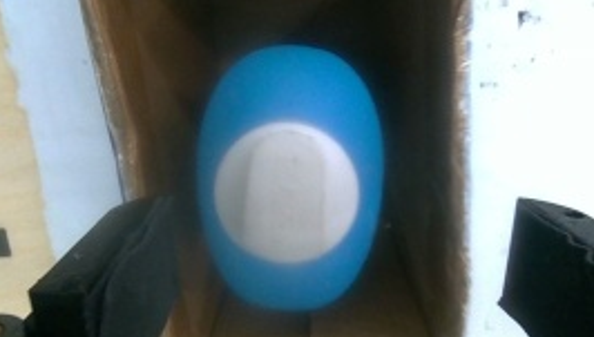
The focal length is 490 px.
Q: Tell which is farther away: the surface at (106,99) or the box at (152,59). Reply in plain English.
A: Probably the box at (152,59).
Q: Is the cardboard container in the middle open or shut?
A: It is open at the top.
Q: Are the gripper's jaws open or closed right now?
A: They are open.
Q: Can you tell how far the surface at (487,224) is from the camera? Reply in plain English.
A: Somewhere near 30.9 cm.
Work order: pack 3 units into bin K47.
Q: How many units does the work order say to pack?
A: 3 units
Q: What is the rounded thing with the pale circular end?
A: It looks like a blue plastic bottle with a white cap, seen from above.
